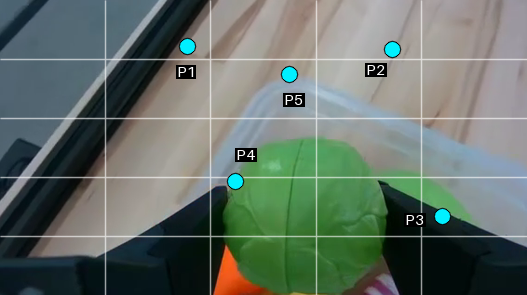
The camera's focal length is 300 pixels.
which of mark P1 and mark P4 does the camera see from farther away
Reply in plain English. Comparing mark P1 with mark P4, the object at greater depth is mark P1.
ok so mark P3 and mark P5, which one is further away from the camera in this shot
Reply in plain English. Checking mark P3 against mark P5, the farther from the camera turns out to be mark P5.
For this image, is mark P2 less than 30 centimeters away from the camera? Yes.
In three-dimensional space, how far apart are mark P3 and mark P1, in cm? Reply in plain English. The estimated distance from mark P1 to mark P3 is 24.4 centimeters.
